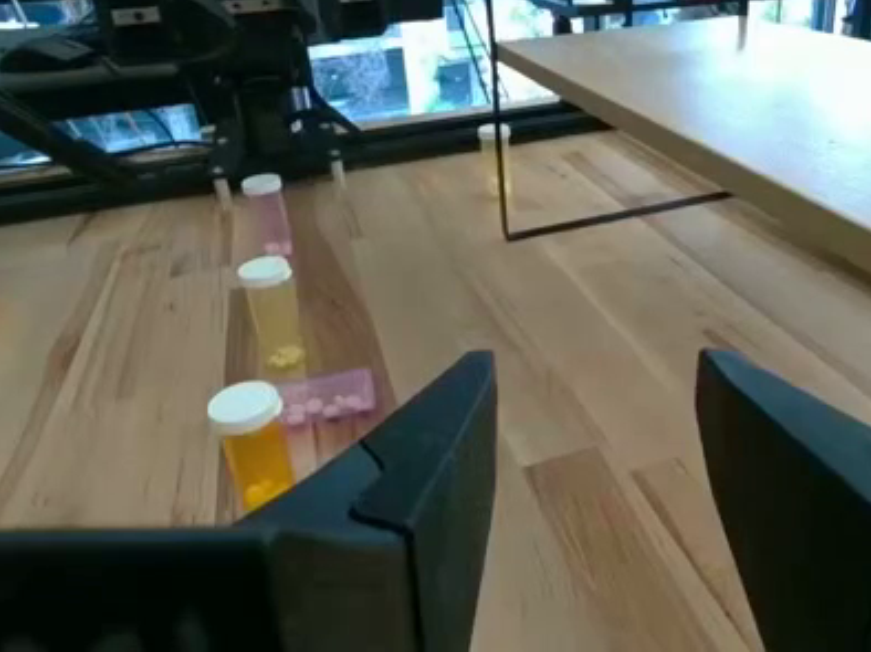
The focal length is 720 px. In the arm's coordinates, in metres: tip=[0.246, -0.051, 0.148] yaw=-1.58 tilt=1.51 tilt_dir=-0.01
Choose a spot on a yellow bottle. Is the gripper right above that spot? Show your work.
Yellow bottle: at (244, 407)
Going straight down, the gripper lands: below the image
Error right in the image ≈ -0.128 m
Error up in the image ≈ 0.134 m
Image right, in the arm's axes = (cos(yaw), sin(yaw)) = (cos(-1.58), sin(-1.58)) = (-0.009, -1.000)
Image up, in the arm's axes = (-sin(yaw), cos(yaw)) = (1.000, -0.009)
Move = error right · image right + error up · image up = -0.128 · (-0.009, -1.000) + 0.134 · (1.000, -0.009) = (0.135, 0.127) m
Target = tip + move = (0.246, -0.051) + (0.135, 0.127) = (0.381, 0.076) m
Length of the move = √(0.135² + 0.127²) = 0.185 m
Lined up (within 0.02 m)? 0.185 ≥ 0.02, so no
